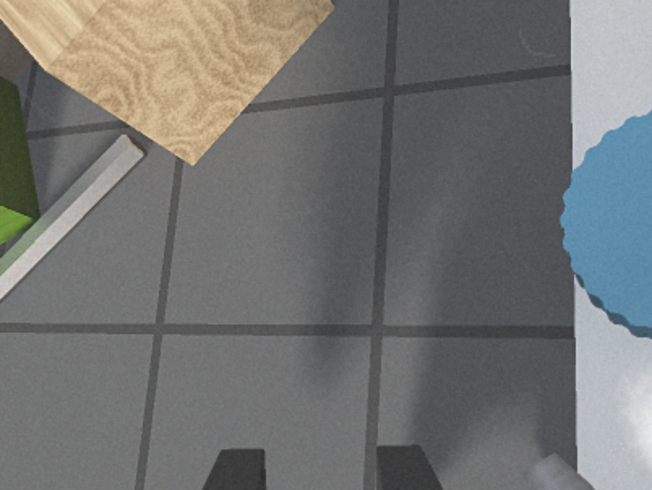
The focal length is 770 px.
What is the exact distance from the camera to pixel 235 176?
180 millimetres

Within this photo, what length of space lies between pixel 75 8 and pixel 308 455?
97 millimetres

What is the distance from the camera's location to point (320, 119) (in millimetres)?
175

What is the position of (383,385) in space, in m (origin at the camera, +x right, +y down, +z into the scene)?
(0.011, 0.028, 0.153)

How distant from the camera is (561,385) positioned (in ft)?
0.459

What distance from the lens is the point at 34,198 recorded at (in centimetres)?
20.1

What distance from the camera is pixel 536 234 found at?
0.488 ft

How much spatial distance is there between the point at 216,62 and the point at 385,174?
44 millimetres

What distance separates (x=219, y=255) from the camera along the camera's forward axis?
176 millimetres

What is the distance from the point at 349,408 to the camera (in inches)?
6.08

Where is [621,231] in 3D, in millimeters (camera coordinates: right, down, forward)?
(50, -2, 131)

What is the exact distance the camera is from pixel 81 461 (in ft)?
0.576

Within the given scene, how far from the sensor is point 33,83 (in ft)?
0.704

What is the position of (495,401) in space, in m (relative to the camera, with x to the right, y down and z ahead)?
(0.031, 0.029, 0.144)
